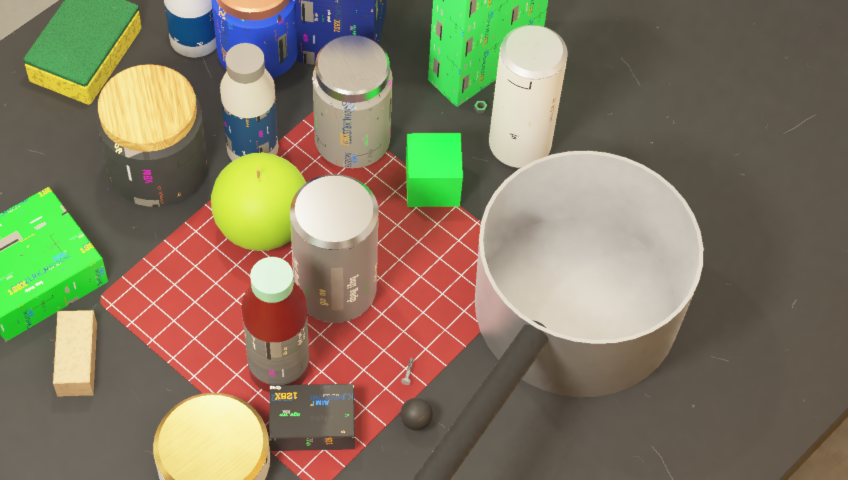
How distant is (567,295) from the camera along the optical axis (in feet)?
4.516

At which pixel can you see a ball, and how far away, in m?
[416, 414], 1.297 m

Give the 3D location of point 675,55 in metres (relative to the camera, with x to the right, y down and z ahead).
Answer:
(0.222, -0.163, 1.512)

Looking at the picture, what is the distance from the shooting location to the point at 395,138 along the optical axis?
1.455 meters

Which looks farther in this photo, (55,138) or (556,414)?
(55,138)

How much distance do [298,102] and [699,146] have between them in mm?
345

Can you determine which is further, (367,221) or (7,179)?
(7,179)

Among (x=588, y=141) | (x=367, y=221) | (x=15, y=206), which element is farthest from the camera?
(x=588, y=141)

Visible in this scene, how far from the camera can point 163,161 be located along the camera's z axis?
1.351 meters

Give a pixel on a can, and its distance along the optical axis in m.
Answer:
[527,94], 1.349 m

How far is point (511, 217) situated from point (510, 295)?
63 millimetres

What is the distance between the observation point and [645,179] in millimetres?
1341

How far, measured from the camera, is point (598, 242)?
1403 millimetres

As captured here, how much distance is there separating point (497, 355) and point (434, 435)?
0.272ft

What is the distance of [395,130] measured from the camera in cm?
145.9

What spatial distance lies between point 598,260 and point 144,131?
0.378 metres

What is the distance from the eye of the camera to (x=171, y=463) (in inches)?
49.43

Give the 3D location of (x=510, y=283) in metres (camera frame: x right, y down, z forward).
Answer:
(0.070, 0.035, 1.380)

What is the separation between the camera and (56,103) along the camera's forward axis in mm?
1461
